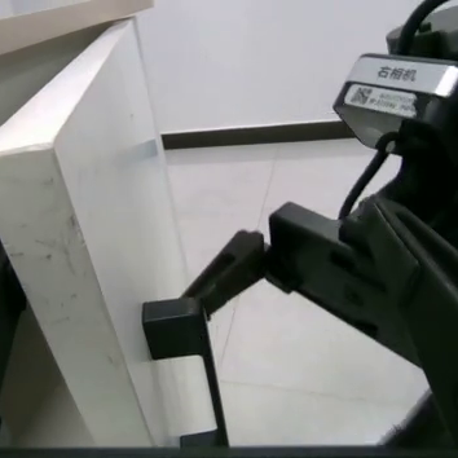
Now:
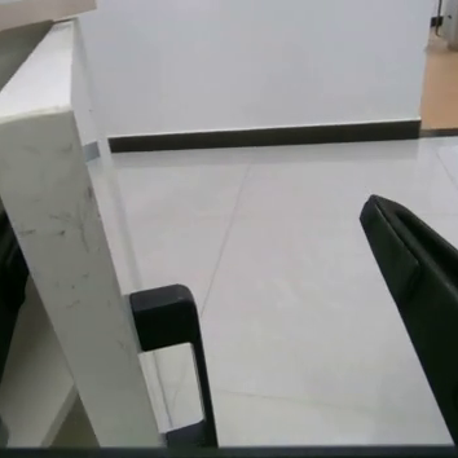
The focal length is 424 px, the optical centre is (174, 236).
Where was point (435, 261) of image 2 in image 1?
on the gripper
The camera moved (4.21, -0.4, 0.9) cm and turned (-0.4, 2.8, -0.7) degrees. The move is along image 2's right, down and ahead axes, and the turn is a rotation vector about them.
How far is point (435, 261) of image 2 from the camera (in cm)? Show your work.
Match in image 1: it moves with the camera, so can't triangulate
Depth by eye ≈ 9.4 cm
